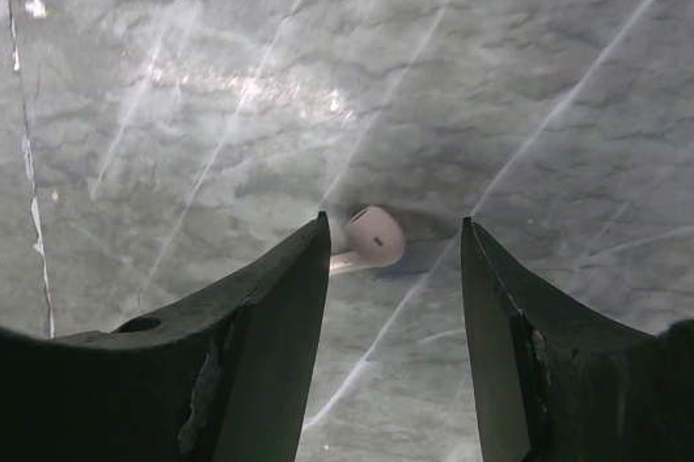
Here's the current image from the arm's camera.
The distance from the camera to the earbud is 15 centimeters.
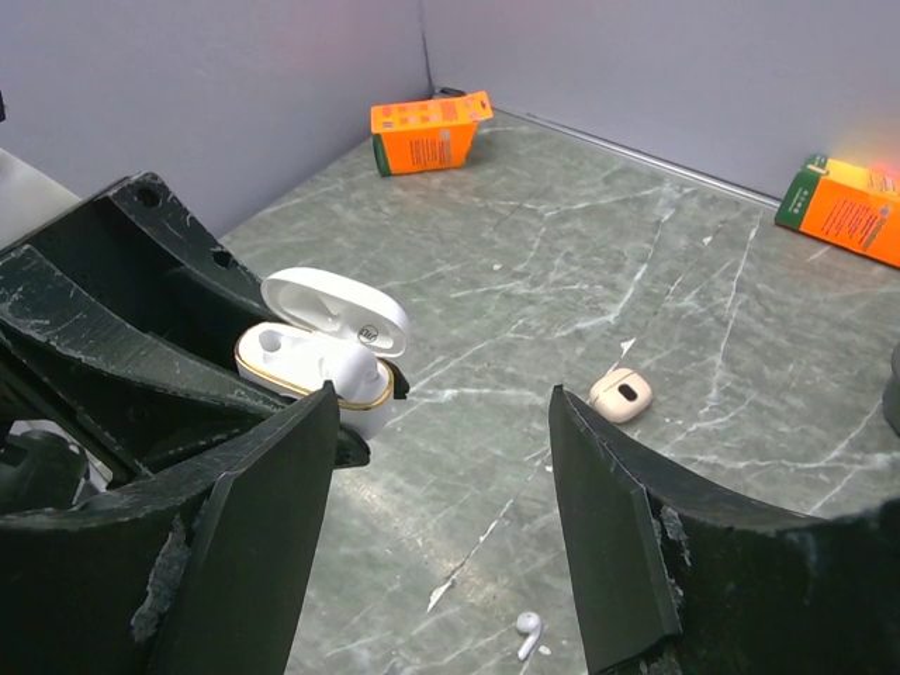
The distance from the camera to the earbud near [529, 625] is 41 centimeters.
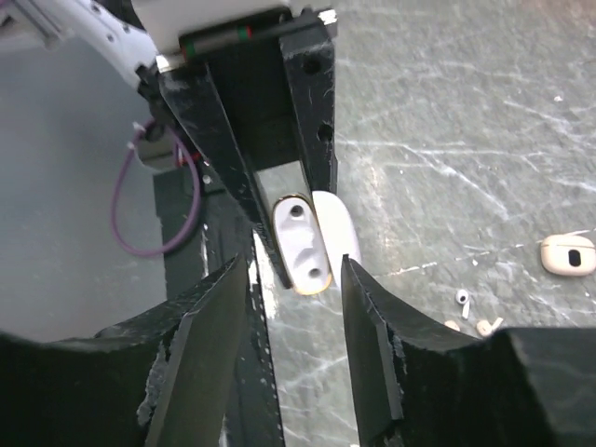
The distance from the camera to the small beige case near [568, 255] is 40 centimeters.
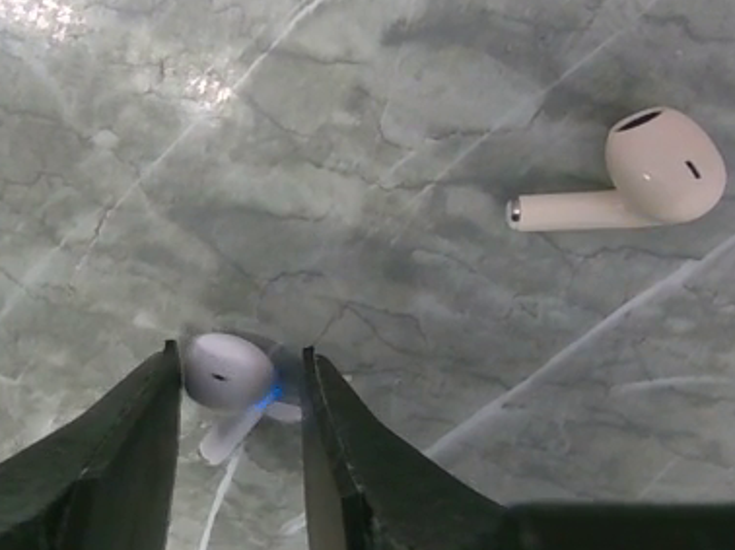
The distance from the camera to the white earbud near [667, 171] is 11 centimeters.
